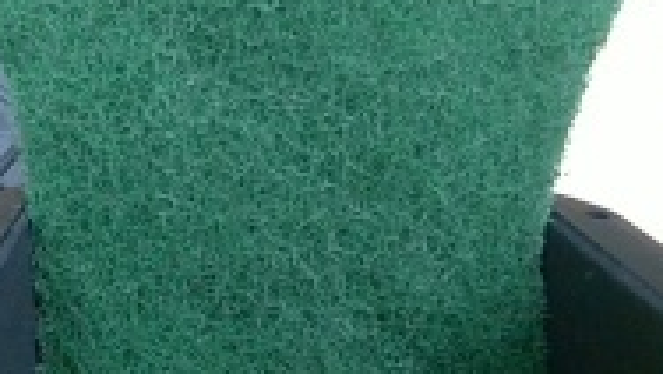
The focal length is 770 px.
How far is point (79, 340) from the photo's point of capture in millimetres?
78

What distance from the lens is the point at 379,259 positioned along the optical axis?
78mm

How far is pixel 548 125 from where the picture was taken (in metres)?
0.084

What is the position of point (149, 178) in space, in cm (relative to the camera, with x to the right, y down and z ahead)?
(-1.8, -0.1, 7.6)

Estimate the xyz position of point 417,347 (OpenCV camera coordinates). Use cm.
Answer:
(0.8, 1.6, 7.9)

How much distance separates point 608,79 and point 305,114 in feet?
0.677

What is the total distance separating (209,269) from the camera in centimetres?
7.7

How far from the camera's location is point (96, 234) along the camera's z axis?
7.8cm

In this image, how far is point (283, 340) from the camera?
7.7 centimetres

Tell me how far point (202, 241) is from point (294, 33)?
0.023 meters

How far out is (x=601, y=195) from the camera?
24.3 cm

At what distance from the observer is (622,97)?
0.259 m

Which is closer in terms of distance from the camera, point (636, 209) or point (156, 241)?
point (156, 241)

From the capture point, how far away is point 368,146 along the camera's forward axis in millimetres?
77

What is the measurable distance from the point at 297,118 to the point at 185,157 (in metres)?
0.012

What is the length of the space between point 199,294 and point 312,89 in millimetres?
23

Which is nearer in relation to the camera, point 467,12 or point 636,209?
point 467,12

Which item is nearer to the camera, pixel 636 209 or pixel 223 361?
pixel 223 361

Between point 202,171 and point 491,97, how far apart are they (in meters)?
0.030

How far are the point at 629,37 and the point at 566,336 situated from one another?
0.209 meters

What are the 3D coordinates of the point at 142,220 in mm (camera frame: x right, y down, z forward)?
(-19, 3, 77)
